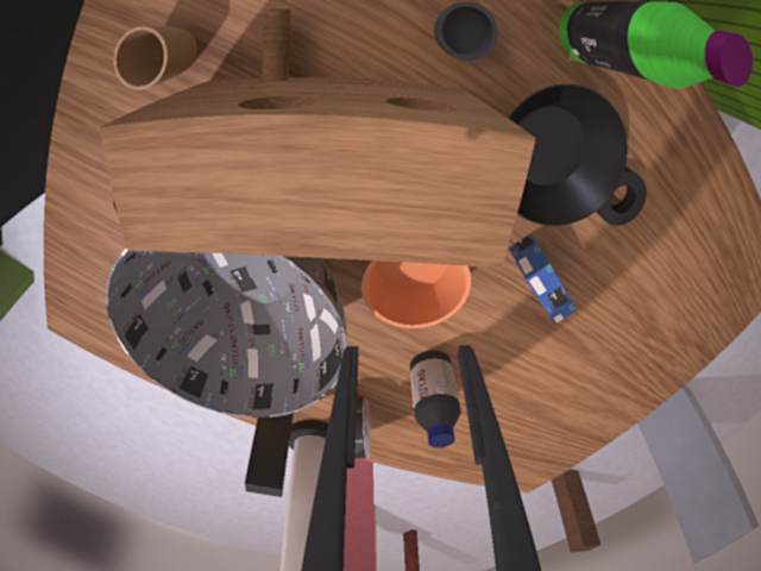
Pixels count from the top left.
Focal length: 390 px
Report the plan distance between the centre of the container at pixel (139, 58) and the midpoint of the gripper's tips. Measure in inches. ~8.0 inches
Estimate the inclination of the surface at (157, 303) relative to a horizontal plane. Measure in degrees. ~65 deg
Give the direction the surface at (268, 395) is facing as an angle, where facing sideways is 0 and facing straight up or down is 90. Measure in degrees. ~8 deg
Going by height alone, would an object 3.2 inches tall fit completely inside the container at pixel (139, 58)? nope
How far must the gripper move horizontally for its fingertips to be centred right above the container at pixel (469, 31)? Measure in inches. ~4.6 inches
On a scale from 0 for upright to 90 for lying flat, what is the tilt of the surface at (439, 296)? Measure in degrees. ~14 deg
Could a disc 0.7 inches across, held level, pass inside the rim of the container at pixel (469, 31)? yep
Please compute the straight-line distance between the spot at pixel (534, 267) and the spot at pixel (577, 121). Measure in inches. ~5.7 inches
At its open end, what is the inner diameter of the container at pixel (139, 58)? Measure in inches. ~1.7 inches
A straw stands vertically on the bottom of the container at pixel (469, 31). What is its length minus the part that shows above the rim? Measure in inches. ~0.7 inches
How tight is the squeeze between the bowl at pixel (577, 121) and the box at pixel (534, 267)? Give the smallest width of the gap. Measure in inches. ~1.1 inches
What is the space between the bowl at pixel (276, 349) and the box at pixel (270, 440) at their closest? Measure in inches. ~4.5 inches
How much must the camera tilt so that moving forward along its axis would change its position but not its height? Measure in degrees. ~53 deg
